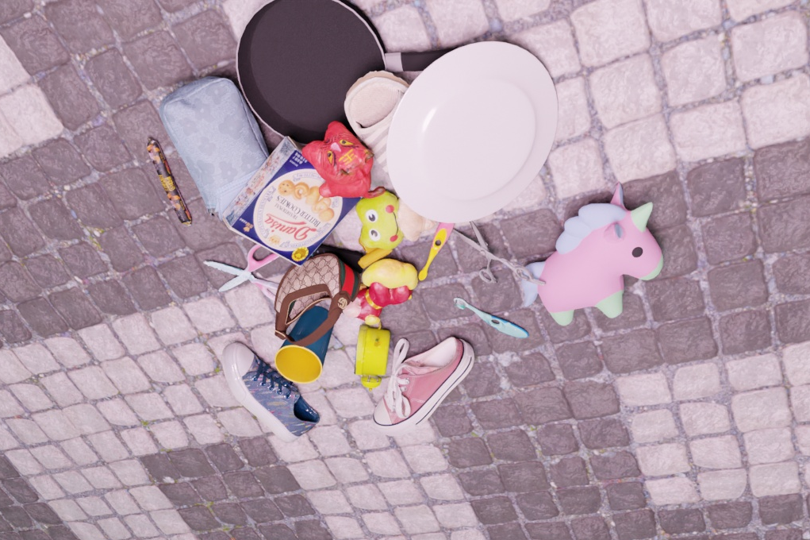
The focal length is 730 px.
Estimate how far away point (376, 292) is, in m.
1.105
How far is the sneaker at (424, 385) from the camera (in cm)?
121.7
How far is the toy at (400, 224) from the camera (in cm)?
106.9
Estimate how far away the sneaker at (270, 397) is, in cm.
130.3
